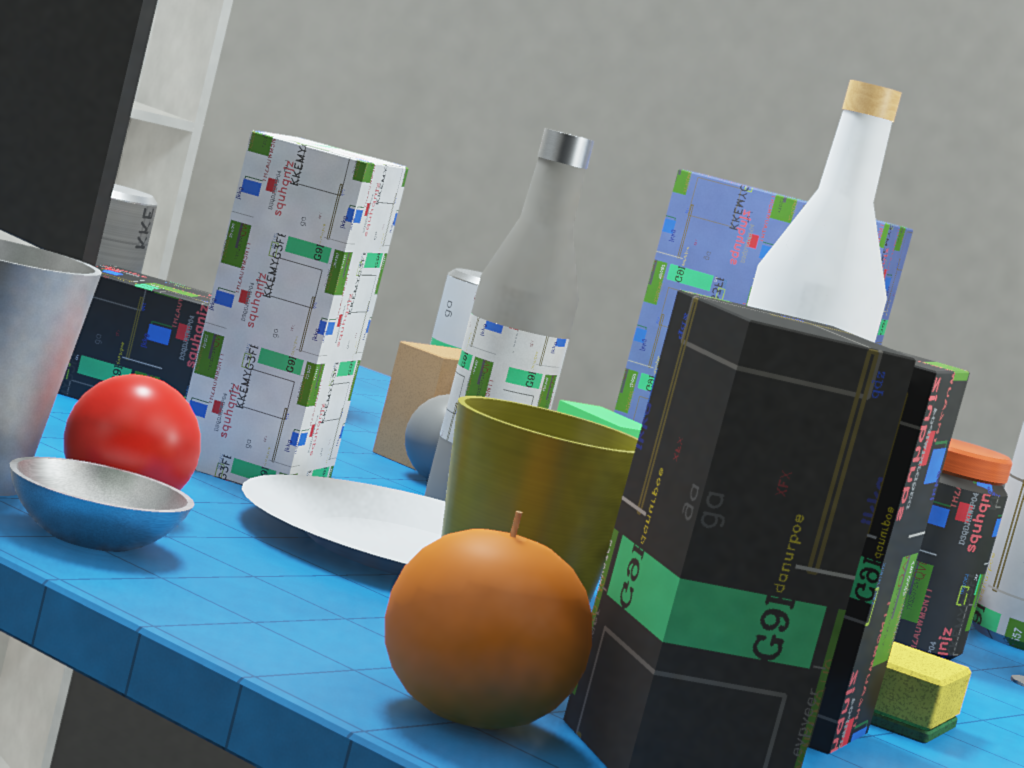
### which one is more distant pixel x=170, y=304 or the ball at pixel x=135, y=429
Pixel x=170, y=304

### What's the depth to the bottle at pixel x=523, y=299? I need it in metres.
Around 1.31 m

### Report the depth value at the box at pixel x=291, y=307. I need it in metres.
Around 1.24 m

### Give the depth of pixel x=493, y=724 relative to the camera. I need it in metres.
Around 0.88 m

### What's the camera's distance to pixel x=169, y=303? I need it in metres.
Around 1.37 m

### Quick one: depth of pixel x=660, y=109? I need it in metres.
Around 4.62 m

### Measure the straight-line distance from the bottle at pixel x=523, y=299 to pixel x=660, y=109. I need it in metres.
Around 3.36 m

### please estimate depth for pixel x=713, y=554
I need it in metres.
Around 0.86 m

